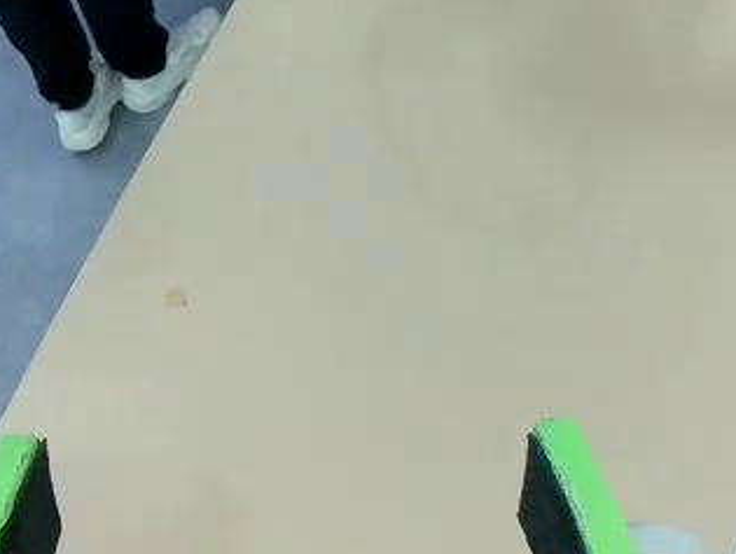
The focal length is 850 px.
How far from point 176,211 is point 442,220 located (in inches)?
9.38

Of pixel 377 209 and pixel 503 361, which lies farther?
pixel 377 209

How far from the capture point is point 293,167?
74.5 centimetres

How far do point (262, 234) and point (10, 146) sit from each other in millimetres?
1453

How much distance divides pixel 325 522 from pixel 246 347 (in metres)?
0.159

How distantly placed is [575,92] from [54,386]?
0.528 meters

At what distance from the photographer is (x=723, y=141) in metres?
0.694

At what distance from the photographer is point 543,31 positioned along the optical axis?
2.493 feet

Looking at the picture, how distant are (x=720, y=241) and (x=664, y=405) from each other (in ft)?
0.482

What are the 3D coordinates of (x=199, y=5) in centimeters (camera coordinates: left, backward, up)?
(40.9, -198.4, 66.6)

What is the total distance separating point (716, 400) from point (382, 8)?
47.5cm

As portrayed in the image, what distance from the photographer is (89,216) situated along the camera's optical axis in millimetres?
1811

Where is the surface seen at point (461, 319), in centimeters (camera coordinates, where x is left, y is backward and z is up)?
(-7.5, -67.3, -3.4)

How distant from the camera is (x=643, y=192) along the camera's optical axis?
2.255 feet

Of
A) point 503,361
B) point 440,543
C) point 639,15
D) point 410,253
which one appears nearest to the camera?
point 440,543

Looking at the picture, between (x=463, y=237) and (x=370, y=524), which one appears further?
(x=463, y=237)

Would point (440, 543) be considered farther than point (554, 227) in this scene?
No

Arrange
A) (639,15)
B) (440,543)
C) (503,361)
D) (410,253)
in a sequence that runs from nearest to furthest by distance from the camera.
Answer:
(440,543) → (503,361) → (410,253) → (639,15)

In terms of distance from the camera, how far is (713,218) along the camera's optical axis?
26.40 inches

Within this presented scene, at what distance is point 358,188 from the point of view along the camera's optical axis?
0.727 meters

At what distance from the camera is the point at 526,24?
2.512ft

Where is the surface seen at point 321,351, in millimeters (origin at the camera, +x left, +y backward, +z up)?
(37, -680, -60)

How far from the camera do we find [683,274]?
65.8 cm
